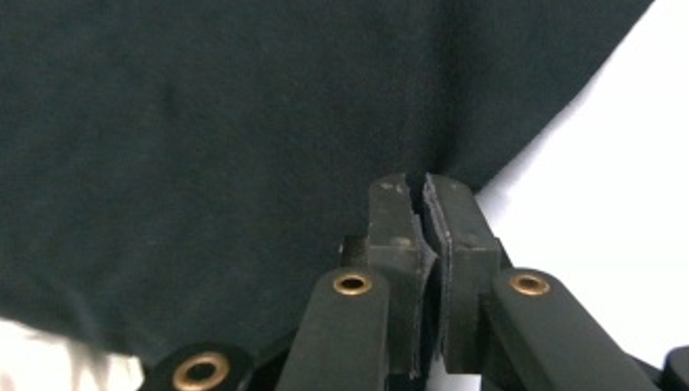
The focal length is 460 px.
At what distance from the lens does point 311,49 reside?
0.171 m

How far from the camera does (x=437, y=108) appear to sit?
0.145m

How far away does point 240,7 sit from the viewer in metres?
0.181

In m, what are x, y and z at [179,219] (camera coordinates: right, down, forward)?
(-0.061, 0.009, 0.175)

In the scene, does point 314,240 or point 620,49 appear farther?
point 314,240

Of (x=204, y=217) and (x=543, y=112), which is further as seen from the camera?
(x=204, y=217)

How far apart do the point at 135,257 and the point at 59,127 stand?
0.228ft

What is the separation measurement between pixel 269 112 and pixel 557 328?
0.136 metres

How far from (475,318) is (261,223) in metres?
0.105

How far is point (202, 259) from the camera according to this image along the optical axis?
17.0 centimetres

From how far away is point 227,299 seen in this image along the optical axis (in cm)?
16.6

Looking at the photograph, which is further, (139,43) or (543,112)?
(139,43)

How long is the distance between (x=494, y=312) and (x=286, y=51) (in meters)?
0.136

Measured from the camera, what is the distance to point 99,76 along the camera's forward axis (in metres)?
0.197

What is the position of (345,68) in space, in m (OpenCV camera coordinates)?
(0.001, -0.047, 0.166)

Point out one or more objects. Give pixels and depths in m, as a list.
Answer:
- dark fabric [194,68]: 0.184 m

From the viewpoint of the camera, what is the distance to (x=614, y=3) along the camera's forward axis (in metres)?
0.136

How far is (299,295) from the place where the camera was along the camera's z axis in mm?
159
